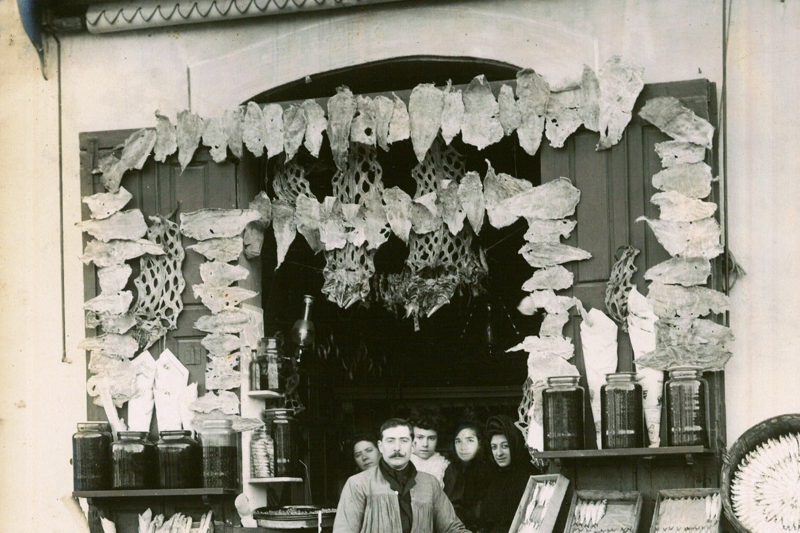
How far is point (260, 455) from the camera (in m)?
8.266
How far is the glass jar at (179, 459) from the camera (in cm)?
810.9
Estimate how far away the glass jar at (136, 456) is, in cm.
810.9
